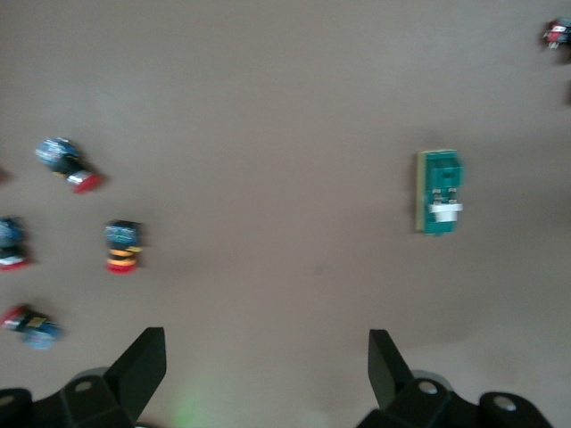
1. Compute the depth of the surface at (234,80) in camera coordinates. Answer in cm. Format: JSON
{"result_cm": 47.6}
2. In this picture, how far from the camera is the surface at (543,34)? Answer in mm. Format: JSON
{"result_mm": 469}
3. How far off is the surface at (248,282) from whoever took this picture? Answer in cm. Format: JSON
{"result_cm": 55.9}
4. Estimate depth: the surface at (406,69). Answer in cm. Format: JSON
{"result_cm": 47.7}
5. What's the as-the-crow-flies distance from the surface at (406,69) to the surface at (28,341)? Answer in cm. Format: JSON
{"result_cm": 71.3}
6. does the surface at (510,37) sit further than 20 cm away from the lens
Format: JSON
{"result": true}
